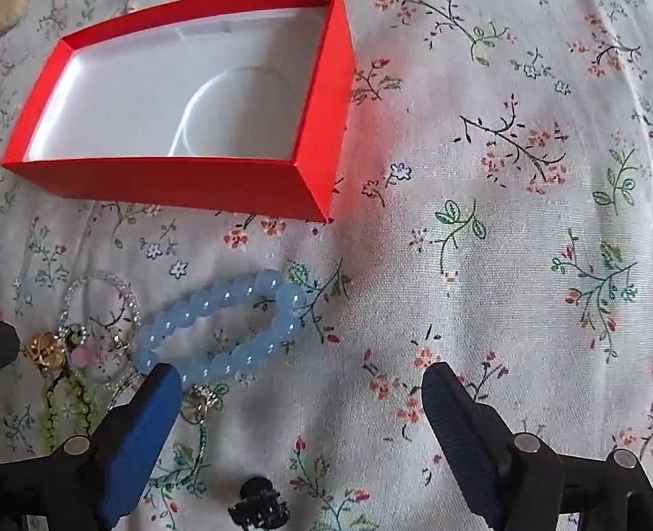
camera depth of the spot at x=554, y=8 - 15 cm.
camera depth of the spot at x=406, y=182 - 16 cm.
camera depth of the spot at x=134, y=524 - 14 cm.
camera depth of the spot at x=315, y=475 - 14 cm.
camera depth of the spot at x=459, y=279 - 14 cm.
